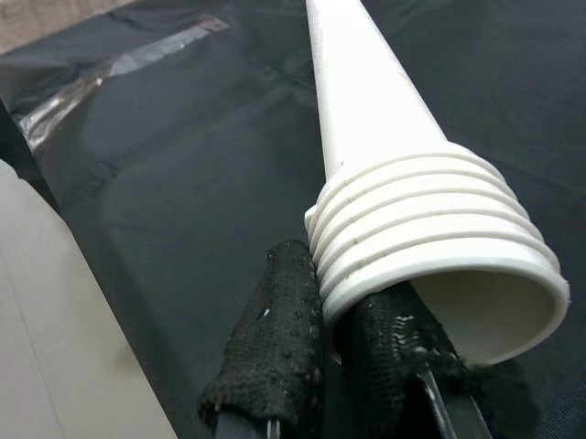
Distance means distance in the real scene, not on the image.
What's the length of the vector from the spot at pixel (419, 160) to the spot at pixel (331, 336)?
Roughly 40 millimeters.
Tell me the distance from the viewpoint to the spot at pixel (331, 336).
Roughly 74 millimeters.
What's the depth to the spot at pixel (419, 160)?
Roughly 76 millimeters.
is the camera less than 100 millimeters away from the spot at pixel (92, 208)
No.
Distance of the spot at pixel (514, 325) from the lens?
Roughly 81 millimeters.
